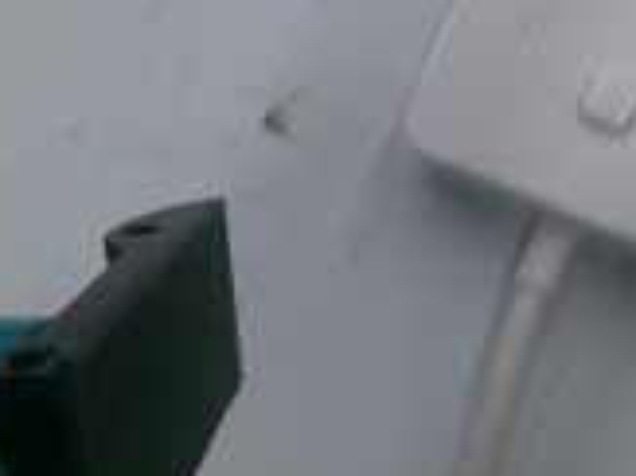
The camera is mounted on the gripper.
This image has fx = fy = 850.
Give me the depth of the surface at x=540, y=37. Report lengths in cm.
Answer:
18.8
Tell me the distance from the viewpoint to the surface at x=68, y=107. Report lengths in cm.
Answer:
25.4
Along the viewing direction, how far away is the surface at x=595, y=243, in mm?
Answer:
205
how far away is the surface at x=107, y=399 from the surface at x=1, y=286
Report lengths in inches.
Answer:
7.2
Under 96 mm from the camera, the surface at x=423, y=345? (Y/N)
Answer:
N.
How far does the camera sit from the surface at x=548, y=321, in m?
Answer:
0.206
